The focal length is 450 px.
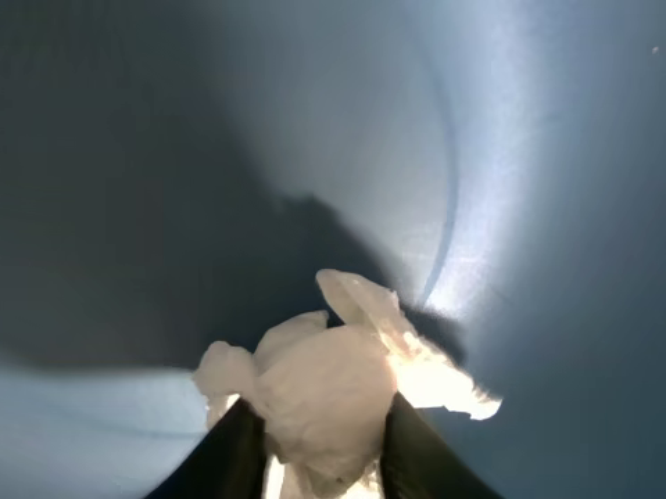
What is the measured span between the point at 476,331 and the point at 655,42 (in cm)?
6.3

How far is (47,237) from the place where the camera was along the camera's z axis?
8.8 cm

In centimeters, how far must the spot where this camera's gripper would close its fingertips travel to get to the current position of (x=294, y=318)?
2.0

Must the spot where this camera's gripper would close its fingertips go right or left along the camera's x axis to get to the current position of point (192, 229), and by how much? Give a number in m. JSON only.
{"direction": "left", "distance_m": 0.025}

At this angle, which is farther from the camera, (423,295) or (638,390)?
(423,295)

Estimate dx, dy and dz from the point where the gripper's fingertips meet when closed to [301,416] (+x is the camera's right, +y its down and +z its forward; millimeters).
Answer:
(-1, -4, -16)

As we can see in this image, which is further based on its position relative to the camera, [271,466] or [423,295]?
[423,295]

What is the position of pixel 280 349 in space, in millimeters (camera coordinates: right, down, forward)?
(-11, 20, 90)

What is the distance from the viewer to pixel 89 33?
7.9cm

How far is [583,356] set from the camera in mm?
92

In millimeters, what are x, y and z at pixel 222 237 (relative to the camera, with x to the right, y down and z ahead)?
(-23, -2, 95)

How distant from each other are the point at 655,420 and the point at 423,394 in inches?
1.64

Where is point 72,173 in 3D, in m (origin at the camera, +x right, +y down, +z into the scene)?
(-0.051, -0.015, 0.085)

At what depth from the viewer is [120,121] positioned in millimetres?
84

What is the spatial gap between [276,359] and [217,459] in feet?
0.087

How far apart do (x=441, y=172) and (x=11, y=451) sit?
0.117 metres

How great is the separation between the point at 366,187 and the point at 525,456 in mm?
66

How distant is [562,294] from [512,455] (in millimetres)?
36

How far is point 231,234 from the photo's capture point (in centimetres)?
9.5

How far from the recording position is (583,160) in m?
0.086

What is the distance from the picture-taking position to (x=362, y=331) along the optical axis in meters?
0.092

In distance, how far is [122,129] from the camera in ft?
0.278

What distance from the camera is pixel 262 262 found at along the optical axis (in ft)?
0.323
